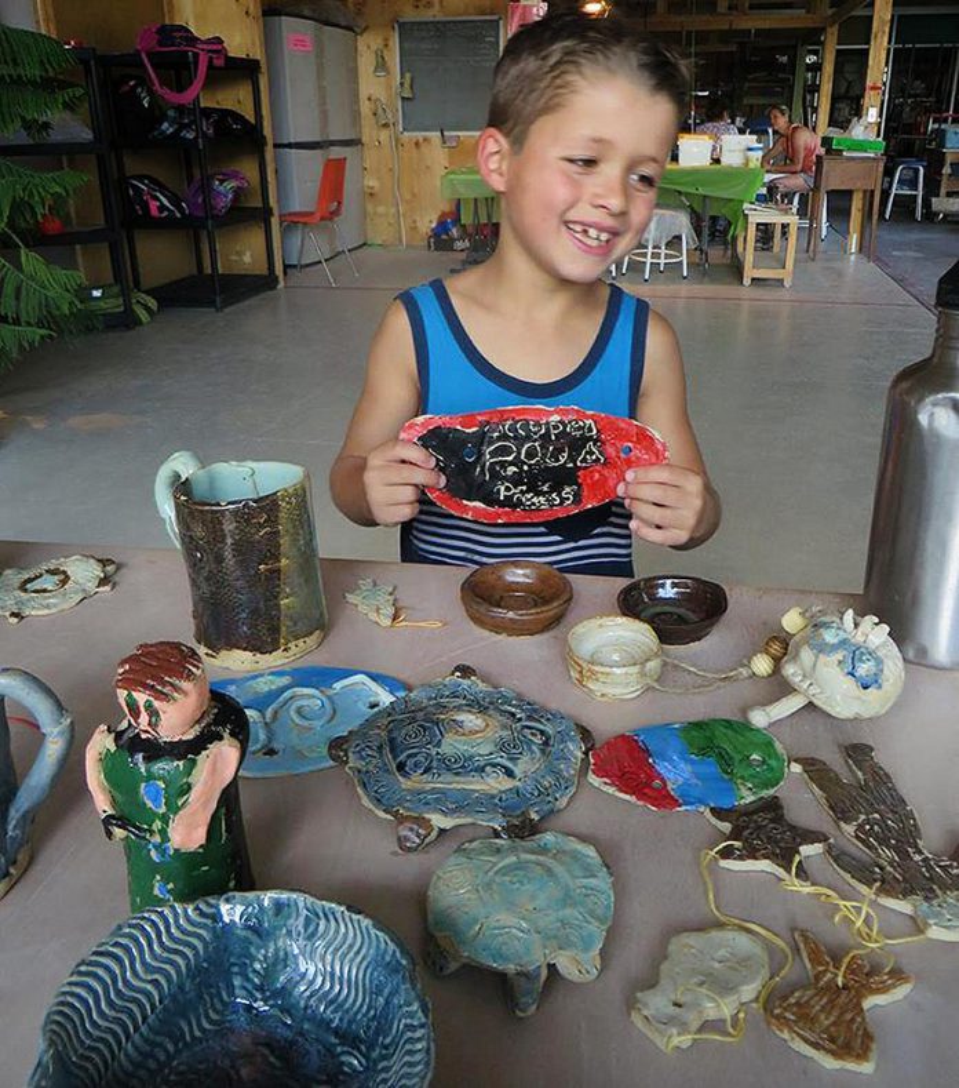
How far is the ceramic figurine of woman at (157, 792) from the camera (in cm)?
53.5
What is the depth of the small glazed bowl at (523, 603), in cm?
95.4
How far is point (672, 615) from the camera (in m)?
0.984
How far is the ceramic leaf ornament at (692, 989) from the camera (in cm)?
52.9
